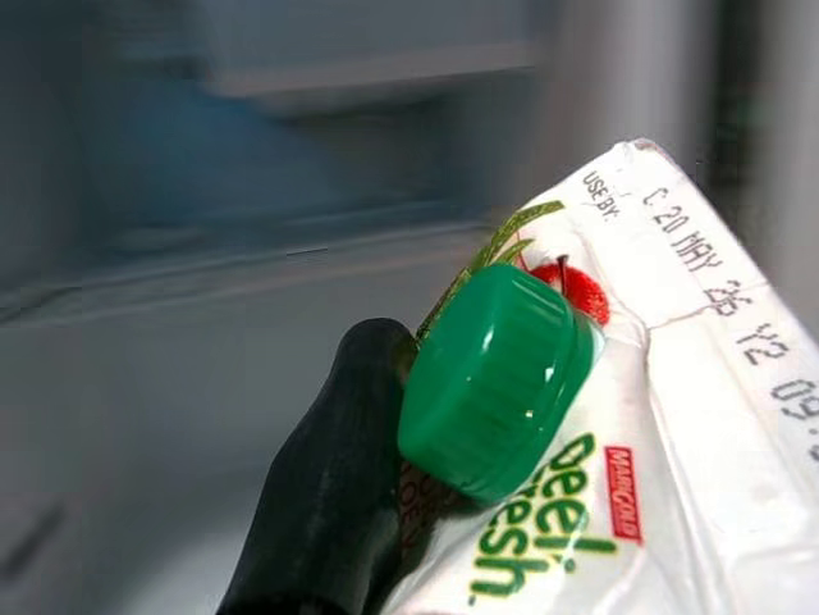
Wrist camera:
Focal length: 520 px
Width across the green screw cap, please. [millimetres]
20 mm.
